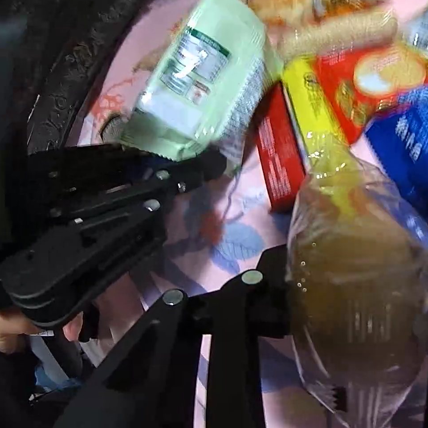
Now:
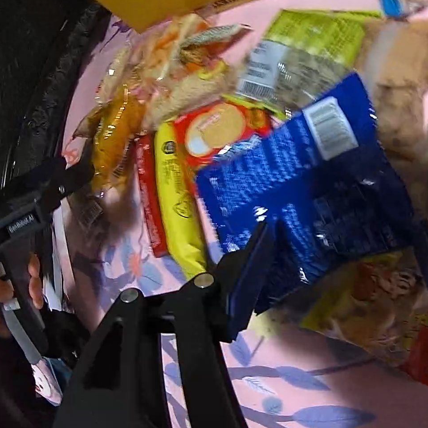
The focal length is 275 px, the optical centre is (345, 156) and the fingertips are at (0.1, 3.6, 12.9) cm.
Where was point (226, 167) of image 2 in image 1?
[423, 105]
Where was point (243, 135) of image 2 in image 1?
[425, 82]
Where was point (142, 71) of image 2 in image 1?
[258, 10]
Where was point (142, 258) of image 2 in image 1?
[228, 217]
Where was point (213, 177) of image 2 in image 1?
[404, 115]
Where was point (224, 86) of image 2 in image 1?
[392, 34]
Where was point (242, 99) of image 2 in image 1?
[417, 49]
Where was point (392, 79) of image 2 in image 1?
out of view
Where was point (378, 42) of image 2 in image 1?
out of view
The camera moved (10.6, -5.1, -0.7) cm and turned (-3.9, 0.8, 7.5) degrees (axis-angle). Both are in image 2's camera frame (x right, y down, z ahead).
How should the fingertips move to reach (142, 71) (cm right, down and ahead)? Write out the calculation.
In image 1: (258, 10)
Lens distortion: too large to triangulate
Depth: about 21.8 cm
Right of the camera: about -21.2 cm
Down from the camera: about -8.9 cm
From the fingertips = (right, down, depth) - fingertips = (-21.2, -8.9, 21.8) - (0.1, 3.6, 12.9) = (-21.3, -12.5, 8.9) cm
Between the fingers? no
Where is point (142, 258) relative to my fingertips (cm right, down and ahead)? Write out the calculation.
In image 1: (228, 217)
Lens distortion: too large to triangulate
Depth: about 18.6 cm
Right of the camera: about -18.5 cm
Down from the camera: about 9.3 cm
From the fingertips = (right, down, depth) - fingertips = (-18.5, 9.3, 18.6) - (0.1, 3.6, 12.9) = (-18.6, 5.7, 5.7) cm
Between the fingers? no
